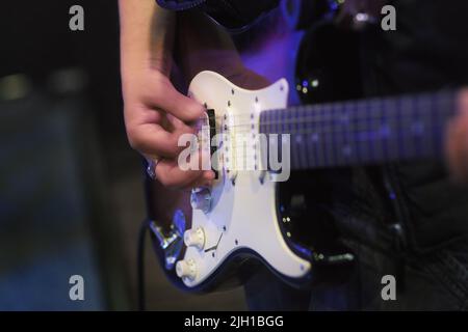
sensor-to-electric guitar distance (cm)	88.4
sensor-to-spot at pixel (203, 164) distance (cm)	92.8
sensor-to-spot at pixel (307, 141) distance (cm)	77.9
